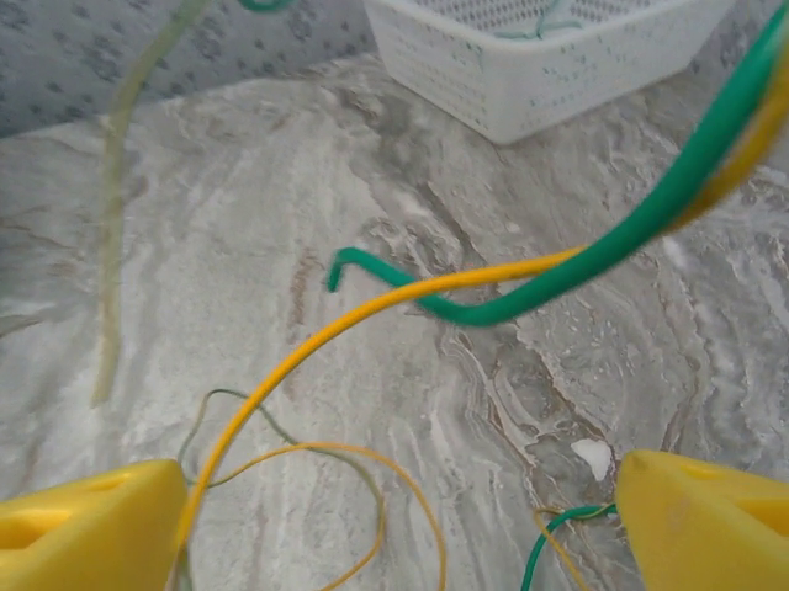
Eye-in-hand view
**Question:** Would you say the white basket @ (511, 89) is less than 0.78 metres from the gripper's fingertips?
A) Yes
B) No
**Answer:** A

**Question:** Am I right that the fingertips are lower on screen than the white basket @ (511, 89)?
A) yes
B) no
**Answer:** A

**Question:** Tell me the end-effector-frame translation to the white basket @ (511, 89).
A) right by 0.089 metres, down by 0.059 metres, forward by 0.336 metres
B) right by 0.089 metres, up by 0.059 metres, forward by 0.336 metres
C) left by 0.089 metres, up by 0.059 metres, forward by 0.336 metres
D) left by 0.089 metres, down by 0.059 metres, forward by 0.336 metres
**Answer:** B

